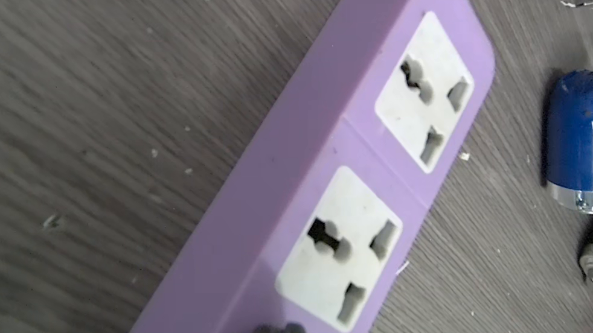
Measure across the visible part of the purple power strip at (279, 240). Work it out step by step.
Real size: about 5.1 cm
Edge pixels: (214, 199), (382, 305)
Apparent size = sqrt((382 - 214)^2 + (305 - 199)^2) = 199 px
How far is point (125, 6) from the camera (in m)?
0.096
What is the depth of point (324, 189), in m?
0.093
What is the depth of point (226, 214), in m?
0.106
